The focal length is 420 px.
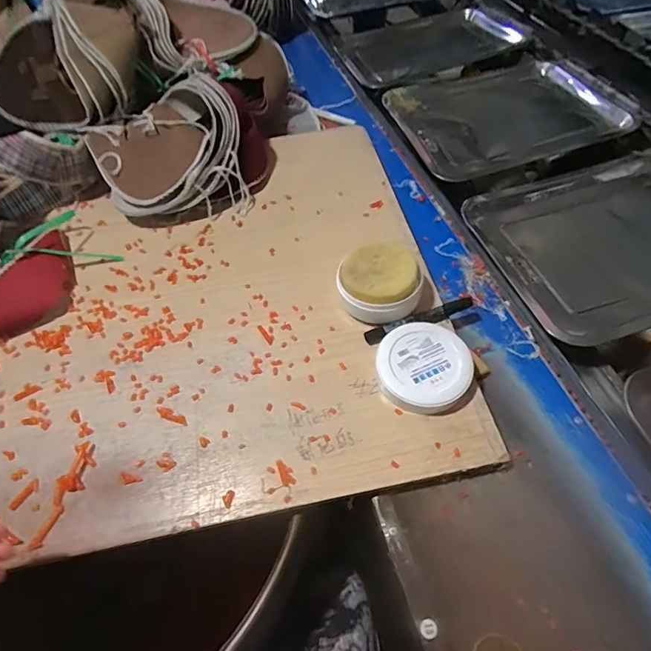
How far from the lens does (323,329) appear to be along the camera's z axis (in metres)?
0.51

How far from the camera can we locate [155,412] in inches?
18.42

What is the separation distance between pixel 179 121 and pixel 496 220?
49.3 cm

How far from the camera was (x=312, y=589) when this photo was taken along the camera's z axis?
0.47 meters

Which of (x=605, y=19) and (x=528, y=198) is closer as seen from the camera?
(x=528, y=198)

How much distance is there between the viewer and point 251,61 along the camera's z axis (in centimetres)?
75.4

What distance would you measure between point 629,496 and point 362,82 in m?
0.75

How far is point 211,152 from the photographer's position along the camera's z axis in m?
0.59

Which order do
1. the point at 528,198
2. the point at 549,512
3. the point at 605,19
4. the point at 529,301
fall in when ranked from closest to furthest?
1. the point at 549,512
2. the point at 529,301
3. the point at 528,198
4. the point at 605,19

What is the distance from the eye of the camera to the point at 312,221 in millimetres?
624

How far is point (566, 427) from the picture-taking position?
45.2 cm

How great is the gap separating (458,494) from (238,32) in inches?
32.32

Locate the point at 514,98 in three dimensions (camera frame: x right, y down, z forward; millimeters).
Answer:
(332, -399, 749)

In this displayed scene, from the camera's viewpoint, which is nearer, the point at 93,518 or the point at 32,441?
the point at 93,518

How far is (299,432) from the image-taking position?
445 mm

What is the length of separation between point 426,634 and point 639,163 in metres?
0.68

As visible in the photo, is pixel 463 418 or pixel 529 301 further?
pixel 529 301

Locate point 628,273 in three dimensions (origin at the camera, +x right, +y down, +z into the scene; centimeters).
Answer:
(47.3, -8.0, 66.3)

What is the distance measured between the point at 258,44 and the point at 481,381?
699mm

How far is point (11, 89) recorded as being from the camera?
2.394 feet

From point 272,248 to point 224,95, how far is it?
10.19 inches

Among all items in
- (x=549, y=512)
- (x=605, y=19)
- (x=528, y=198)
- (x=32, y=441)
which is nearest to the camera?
(x=549, y=512)

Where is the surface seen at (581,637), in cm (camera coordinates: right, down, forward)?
(21.3, 26.0, 34.8)
